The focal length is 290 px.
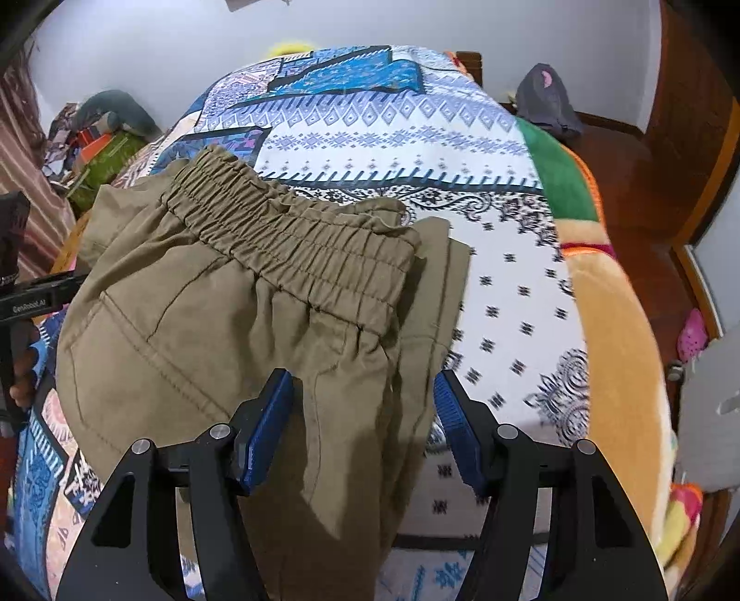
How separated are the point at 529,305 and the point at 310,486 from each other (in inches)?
5.20

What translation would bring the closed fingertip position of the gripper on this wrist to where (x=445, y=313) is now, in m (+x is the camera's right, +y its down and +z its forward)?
(0.040, -0.033, 0.008)

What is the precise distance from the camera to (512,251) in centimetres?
14.6

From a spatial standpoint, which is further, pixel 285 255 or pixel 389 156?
pixel 389 156

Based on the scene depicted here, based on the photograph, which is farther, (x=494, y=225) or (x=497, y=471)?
(x=494, y=225)

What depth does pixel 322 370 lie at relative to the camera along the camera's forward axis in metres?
0.118

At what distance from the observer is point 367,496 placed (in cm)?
9.0

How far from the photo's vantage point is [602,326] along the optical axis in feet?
0.383

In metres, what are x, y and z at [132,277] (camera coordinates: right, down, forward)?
(-0.133, -0.017, 0.126)

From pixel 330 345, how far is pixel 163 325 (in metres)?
0.082

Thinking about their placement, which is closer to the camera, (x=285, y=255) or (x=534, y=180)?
(x=285, y=255)

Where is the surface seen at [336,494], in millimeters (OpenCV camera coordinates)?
(-9, 69, 88)

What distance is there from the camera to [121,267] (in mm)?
127

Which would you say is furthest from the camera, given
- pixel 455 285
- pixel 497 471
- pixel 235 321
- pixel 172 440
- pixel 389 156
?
pixel 389 156

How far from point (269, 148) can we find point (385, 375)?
20.9 centimetres

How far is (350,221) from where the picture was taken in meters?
0.142

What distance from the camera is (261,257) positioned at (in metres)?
0.139

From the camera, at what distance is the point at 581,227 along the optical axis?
165 millimetres

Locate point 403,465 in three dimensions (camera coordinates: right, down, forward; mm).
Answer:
(17, 66, 106)

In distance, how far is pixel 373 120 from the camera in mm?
205

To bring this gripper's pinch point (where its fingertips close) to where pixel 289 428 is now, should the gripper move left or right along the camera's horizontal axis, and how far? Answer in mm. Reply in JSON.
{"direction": "left", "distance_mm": 30}

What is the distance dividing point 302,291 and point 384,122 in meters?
0.170

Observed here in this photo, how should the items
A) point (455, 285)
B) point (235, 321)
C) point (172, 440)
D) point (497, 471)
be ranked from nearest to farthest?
point (497, 471), point (172, 440), point (235, 321), point (455, 285)

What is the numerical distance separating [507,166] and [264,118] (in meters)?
0.222

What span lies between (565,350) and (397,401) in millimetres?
88

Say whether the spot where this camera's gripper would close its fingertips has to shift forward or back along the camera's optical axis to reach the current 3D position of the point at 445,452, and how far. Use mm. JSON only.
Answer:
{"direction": "back", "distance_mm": 22}

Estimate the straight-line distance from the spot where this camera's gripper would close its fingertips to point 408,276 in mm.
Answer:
59
